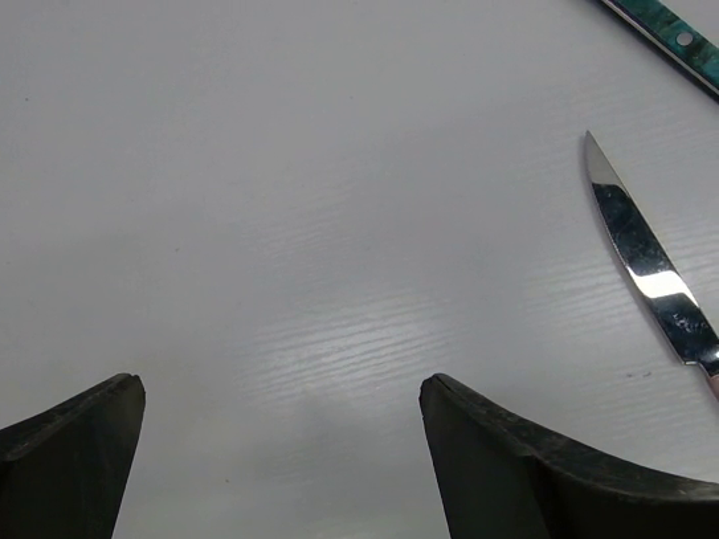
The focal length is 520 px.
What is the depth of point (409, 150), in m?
0.259
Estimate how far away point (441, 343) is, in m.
0.245
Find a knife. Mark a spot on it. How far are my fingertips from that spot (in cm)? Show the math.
Where the fingertips would meet: pixel (278, 381), depth: about 14.9 cm
Knife: pixel (646, 265), depth: about 22.7 cm
Forward = object depth - fingertip depth = 22.7 - 14.9 = 7.8 cm
Right of the fingertips: about 16.0 cm
Down from the fingertips: about -4.3 cm
Total distance = sqrt(forward^2 + right^2 + down^2) = sqrt(7.8^2 + 16.0^2 + (-4.3)^2) = 18.3 cm
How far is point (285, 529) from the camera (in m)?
0.251
